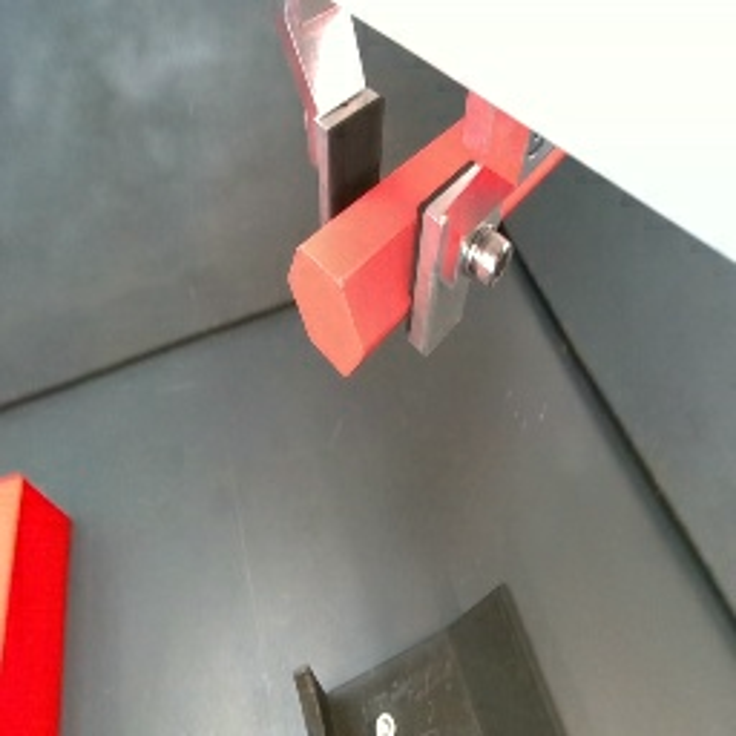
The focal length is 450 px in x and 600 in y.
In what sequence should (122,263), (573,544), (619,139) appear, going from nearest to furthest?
(619,139) → (573,544) → (122,263)

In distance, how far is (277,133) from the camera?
331 millimetres

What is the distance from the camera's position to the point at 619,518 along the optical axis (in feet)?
0.906

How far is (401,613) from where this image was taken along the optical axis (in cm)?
25.7

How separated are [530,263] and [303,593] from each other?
25.3 cm

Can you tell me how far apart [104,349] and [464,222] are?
304 mm

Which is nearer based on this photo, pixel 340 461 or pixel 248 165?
pixel 340 461

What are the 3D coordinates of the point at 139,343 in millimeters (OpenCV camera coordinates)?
(-164, -16, 334)

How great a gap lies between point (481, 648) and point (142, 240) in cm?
29.8

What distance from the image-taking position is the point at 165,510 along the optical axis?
28.9cm

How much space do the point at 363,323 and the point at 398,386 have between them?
0.651 feet

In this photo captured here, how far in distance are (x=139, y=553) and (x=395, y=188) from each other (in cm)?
23.9

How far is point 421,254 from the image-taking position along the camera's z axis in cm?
12.5

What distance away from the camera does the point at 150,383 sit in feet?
1.094

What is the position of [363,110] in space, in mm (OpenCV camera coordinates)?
(1, -58, 133)

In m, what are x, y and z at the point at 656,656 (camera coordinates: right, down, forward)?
(0.162, 0.116, 0.242)

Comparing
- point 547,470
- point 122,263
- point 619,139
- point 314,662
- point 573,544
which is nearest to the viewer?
point 619,139

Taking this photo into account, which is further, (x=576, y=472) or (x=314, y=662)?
(x=576, y=472)

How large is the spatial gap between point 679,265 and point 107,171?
1.262ft

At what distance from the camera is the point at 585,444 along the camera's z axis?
0.299 metres

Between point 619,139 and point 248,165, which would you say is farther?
point 248,165

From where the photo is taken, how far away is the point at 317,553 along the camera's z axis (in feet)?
0.898

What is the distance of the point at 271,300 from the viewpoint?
0.350 m
